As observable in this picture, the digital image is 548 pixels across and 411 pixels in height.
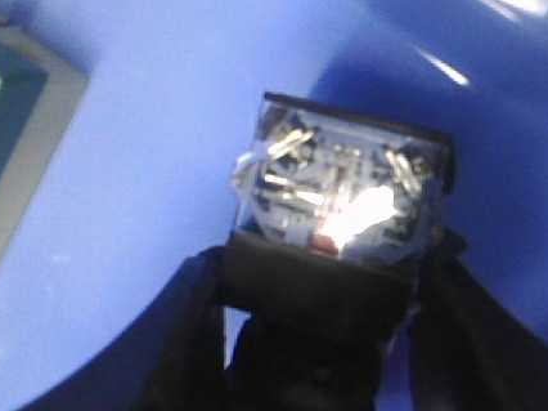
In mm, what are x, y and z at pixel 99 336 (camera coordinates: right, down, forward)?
(-44, 33, 169)

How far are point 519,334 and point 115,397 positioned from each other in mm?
52

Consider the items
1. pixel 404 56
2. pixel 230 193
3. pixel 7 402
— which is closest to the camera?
pixel 404 56

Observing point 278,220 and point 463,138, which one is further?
point 463,138

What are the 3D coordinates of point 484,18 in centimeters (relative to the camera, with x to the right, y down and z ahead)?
(3.6, -3.2, 10.4)

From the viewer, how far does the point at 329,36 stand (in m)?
0.134

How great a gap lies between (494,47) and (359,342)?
0.057m

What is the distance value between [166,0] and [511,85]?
0.079 m

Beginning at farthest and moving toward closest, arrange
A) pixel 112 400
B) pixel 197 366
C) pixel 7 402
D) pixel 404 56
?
pixel 7 402
pixel 404 56
pixel 197 366
pixel 112 400

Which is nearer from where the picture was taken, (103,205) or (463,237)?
(463,237)

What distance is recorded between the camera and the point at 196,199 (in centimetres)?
15.3

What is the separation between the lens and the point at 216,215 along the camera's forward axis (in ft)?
0.499

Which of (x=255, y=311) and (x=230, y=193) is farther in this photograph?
(x=230, y=193)

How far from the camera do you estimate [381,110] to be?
0.134 metres

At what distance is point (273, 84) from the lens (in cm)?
14.0

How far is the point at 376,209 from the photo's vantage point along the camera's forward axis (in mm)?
106

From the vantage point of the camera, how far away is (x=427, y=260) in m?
0.110

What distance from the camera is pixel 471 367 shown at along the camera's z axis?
0.266 feet

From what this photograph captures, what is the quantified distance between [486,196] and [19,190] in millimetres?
109

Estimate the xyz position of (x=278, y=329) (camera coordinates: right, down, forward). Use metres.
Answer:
(0.001, 0.021, 0.112)

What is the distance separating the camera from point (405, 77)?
0.428 feet

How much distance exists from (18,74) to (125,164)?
3.4cm
